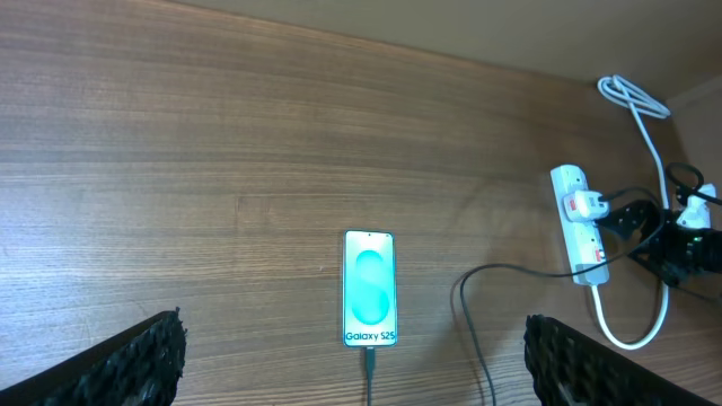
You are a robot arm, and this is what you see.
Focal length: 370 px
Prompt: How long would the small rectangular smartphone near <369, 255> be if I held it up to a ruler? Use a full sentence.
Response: Physically, the small rectangular smartphone near <369, 255> is about 15 centimetres in length.

